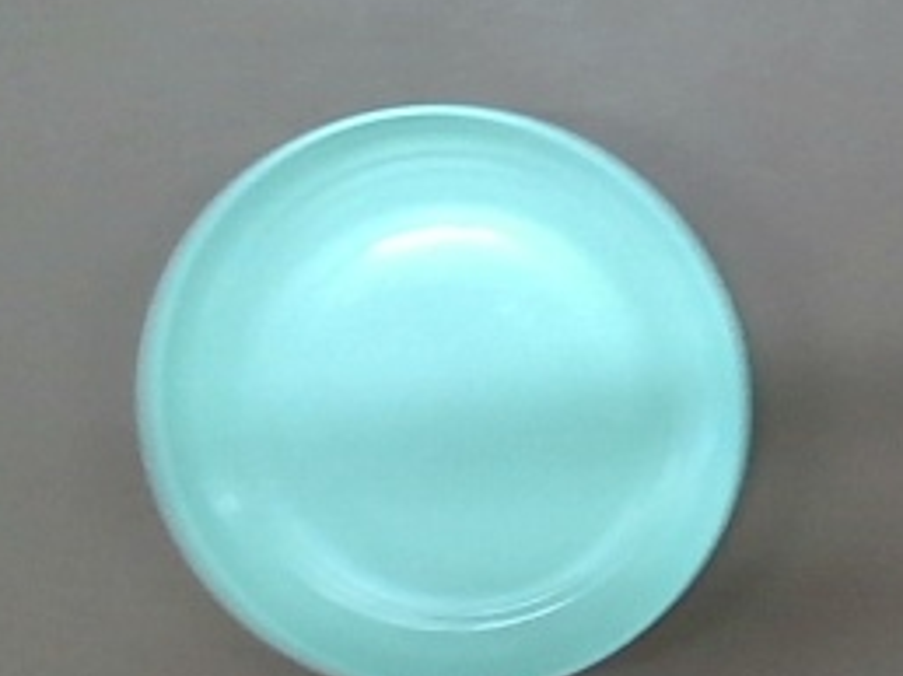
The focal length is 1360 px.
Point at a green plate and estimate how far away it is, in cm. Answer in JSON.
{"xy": [446, 394], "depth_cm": 46.4}
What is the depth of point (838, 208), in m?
0.458
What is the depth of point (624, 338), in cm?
45.9
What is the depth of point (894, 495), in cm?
47.6
